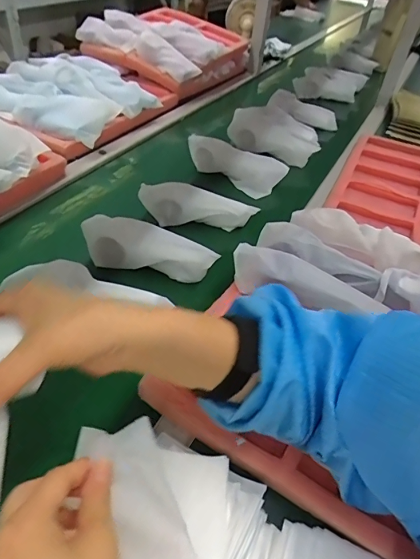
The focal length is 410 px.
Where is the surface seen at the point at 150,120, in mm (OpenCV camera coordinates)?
(-147, -390, 1004)

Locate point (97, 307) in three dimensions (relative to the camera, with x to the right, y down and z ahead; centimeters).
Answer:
(-7.6, 1.9, 27.8)

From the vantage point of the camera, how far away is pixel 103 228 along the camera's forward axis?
57.4 cm

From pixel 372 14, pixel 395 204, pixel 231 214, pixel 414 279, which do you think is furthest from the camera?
pixel 372 14

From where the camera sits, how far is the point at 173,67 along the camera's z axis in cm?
102.0

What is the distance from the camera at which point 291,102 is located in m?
1.047

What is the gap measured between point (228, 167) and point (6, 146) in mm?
398

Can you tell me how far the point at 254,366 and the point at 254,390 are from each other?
0.021 metres

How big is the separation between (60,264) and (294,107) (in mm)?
781

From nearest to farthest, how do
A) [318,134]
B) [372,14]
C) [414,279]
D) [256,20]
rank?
[414,279] → [318,134] → [256,20] → [372,14]

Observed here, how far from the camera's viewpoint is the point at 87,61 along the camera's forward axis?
1024mm

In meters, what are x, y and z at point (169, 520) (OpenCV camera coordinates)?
(-0.028, 0.166, 0.282)

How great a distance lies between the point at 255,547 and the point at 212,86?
1128 millimetres

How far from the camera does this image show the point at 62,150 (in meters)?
0.791

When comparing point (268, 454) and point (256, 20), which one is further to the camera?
point (256, 20)

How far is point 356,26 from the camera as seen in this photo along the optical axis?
7.846 ft

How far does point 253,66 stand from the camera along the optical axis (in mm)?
1313

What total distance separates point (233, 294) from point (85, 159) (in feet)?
1.575

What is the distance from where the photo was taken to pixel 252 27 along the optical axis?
1.240 metres

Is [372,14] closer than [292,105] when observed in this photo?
No

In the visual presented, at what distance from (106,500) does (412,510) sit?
0.213 metres

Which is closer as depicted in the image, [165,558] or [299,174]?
[165,558]

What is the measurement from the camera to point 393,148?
982 mm
